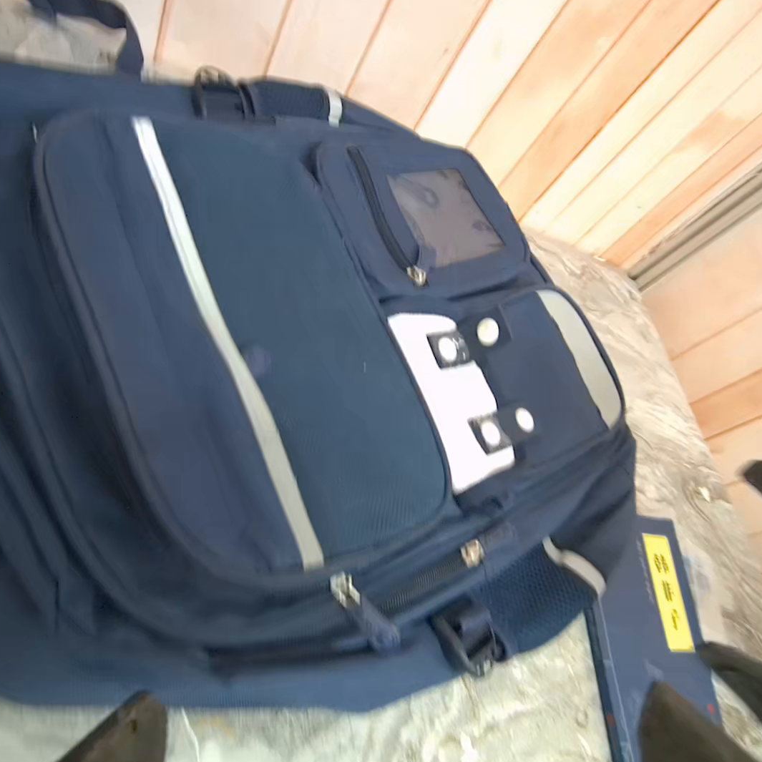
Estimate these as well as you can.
Relative to where the gripper currently aims, the strap at (x=114, y=22) lies 19 cm to the left and 18 cm up.
In this image, the bag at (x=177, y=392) sits on the gripper's left.
The Euclidean distance from the gripper fingertips to the blue book is 38 cm.
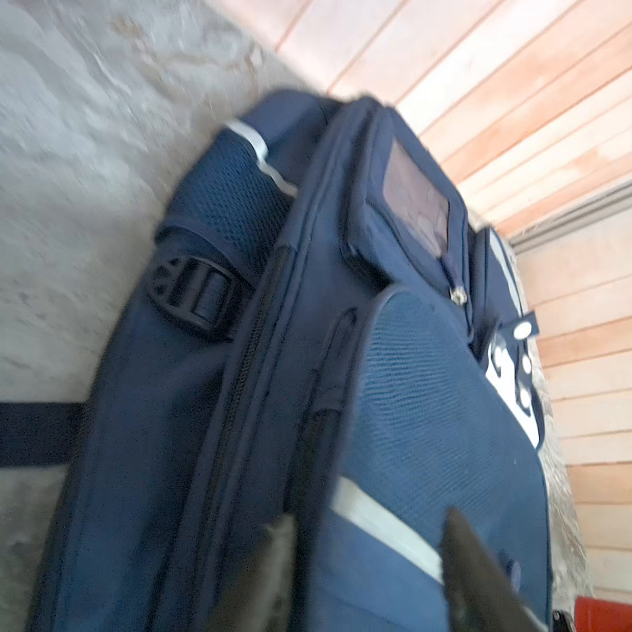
Relative to where the gripper currently aims, the bag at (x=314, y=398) lies 2 cm to the left and 0 cm up.
In this image, the strap at (x=19, y=444) sits on the gripper's left.
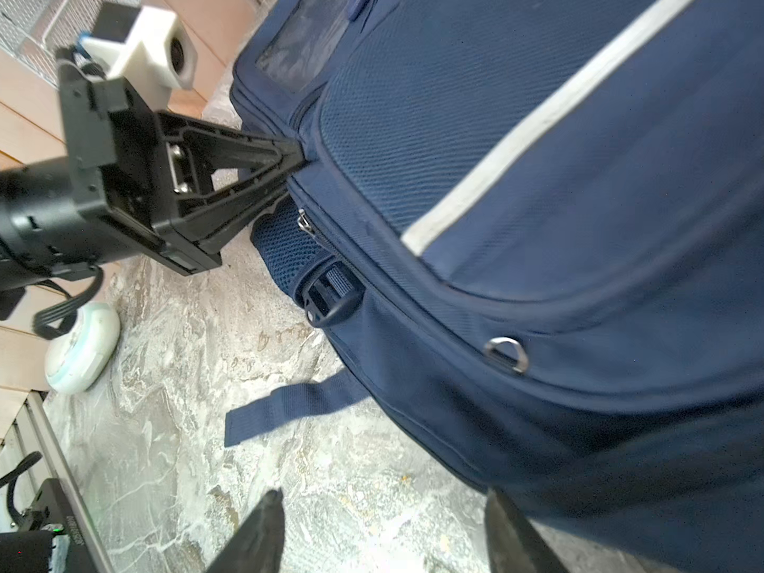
Relative to where the gripper currently aims, the bag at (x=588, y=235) lies 6 cm to the right and 6 cm up.
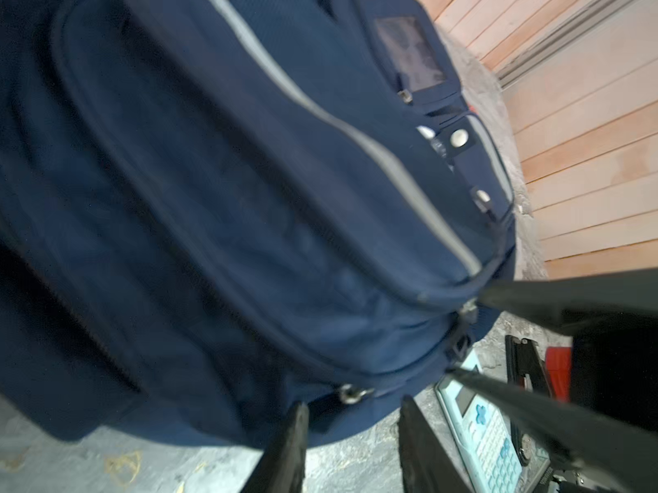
Relative to where the gripper currently aims, the bag at (x=153, y=171) lies 7 cm to the left and 7 cm up.
